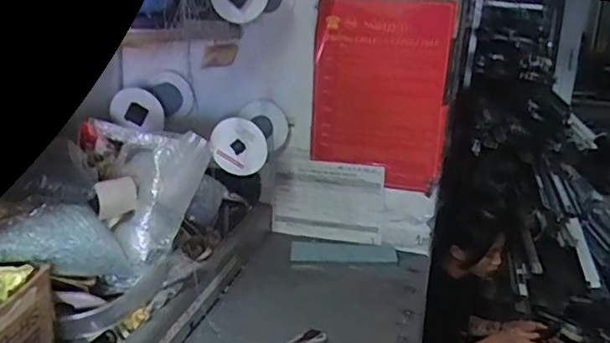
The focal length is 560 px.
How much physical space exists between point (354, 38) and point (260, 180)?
1.407 ft

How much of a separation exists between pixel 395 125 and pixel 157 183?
21.33 inches

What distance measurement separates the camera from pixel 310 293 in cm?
117.5

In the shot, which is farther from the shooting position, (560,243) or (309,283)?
(560,243)

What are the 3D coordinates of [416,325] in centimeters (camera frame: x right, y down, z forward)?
(21.7, 30.0, 108.0)

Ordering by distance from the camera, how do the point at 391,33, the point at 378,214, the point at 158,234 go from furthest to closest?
the point at 378,214 → the point at 391,33 → the point at 158,234

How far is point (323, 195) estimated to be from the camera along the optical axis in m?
1.346

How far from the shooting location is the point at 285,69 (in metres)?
1.234

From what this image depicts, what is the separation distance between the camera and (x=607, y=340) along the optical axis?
206.9 cm

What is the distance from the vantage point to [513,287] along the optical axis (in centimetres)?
207.3

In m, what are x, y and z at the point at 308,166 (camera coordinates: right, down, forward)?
(0.009, -0.011, 1.326)

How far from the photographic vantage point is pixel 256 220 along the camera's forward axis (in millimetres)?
1409

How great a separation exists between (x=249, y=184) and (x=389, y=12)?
537 mm

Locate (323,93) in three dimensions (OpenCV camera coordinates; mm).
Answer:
(41, -172, 1222)

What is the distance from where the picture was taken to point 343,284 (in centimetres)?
120.6

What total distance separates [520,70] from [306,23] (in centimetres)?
76.1

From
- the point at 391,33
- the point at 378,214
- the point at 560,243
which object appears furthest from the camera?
the point at 560,243

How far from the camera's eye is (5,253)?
733 mm

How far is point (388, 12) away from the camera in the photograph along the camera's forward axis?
1070 mm

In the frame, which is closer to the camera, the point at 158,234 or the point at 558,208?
the point at 158,234

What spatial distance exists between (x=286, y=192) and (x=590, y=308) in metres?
1.528

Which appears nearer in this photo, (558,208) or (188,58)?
(188,58)

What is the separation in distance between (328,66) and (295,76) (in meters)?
0.083
